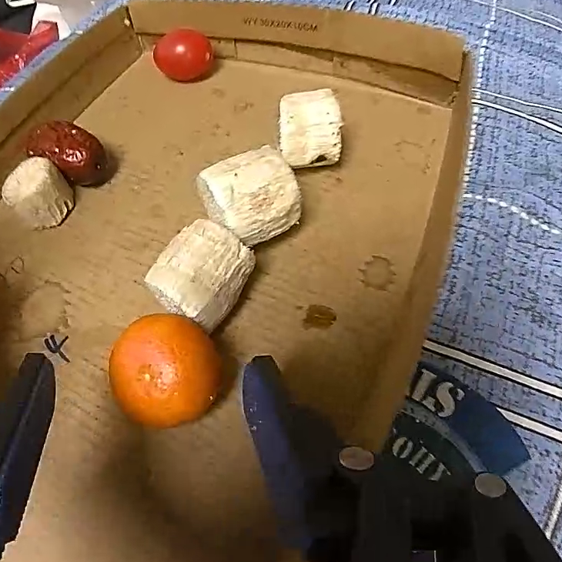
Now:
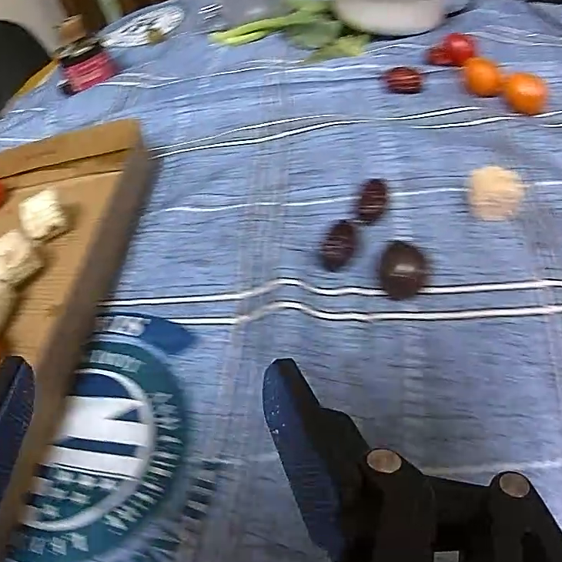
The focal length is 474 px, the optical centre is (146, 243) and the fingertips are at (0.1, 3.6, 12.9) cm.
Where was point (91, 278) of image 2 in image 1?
[423, 290]
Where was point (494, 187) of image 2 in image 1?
out of view
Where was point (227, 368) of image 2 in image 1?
[556, 523]
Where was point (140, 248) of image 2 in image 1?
[456, 251]
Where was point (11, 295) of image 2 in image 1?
[247, 266]
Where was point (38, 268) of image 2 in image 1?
[293, 225]
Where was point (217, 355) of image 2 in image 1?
[547, 494]
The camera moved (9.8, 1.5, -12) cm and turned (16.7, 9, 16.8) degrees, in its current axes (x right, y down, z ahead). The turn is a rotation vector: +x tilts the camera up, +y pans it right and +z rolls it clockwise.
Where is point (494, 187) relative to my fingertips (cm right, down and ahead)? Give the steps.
Same point in image 1: out of view, so can't triangulate
Depth ~ 18.6 cm
Right of the camera ~ 17.2 cm
Down from the camera ~ -2.7 cm
From the fingertips = (right, down, depth) - fingertips = (17.2, -2.7, 18.6) - (0.1, 3.6, 12.9) = (17.1, -6.3, 5.7) cm
Would the fingertips close on that exact spot? no
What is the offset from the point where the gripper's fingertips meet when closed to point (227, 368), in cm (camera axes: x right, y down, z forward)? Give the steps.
Same point in image 1: (556, 523)
Lens distortion: too large to triangulate
Depth ~ 20.3 cm
Right of the camera ~ 3.6 cm
Down from the camera ~ 5.6 cm
From the fingertips = (right, down, depth) - fingertips = (3.6, 5.6, 20.3) - (0.1, 3.6, 12.9) = (3.5, 2.0, 7.4) cm
Would the fingertips close on that exact spot? no
